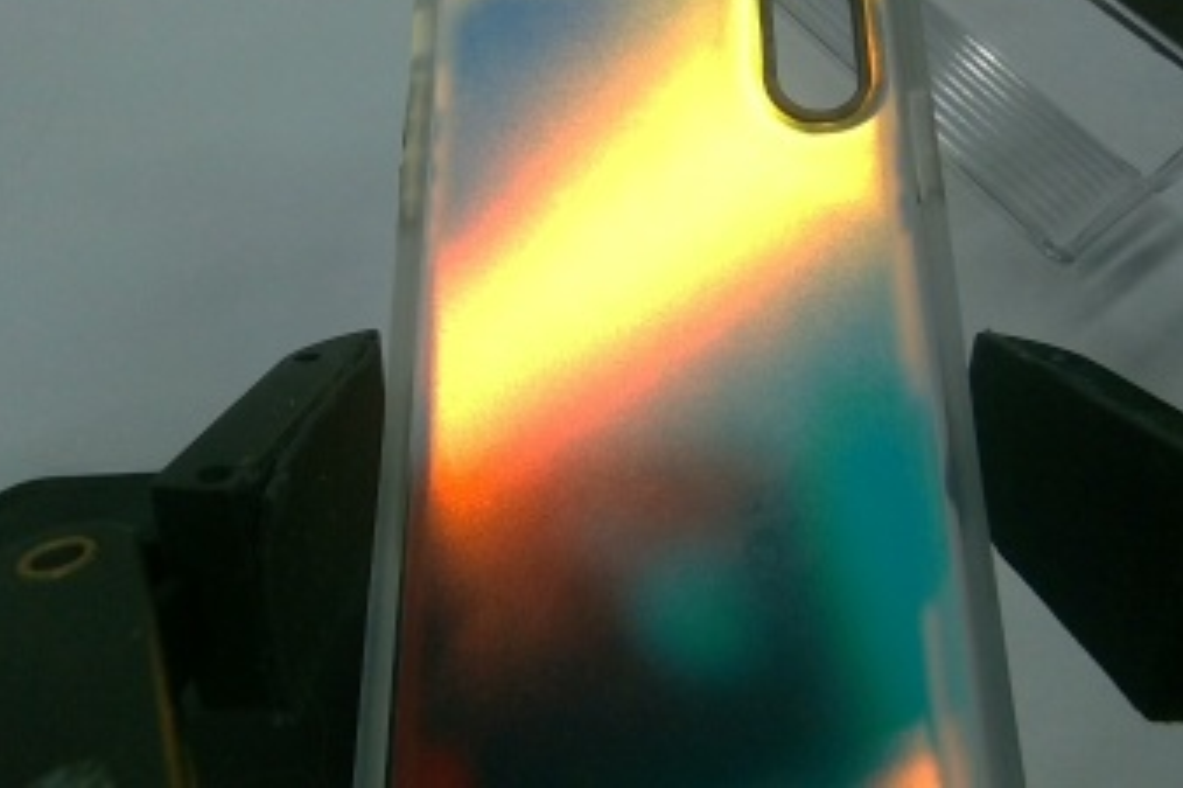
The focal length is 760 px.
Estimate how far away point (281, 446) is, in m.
0.071
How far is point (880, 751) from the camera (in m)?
0.077
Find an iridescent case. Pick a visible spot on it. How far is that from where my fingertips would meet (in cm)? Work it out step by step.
Where the fingertips would meet: pixel (663, 381), depth: about 11.2 cm
Iridescent case: pixel (670, 597), depth: about 8.1 cm
Ahead = object depth - fingertip depth = 8.1 - 11.2 = -3.1 cm
Right of the fingertips: about -0.2 cm
Down from the fingertips: about 2.3 cm
Total distance = sqrt(ahead^2 + right^2 + down^2) = sqrt((-3.1)^2 + (-0.2)^2 + 2.3^2) = 3.9 cm
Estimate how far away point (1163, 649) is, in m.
0.075
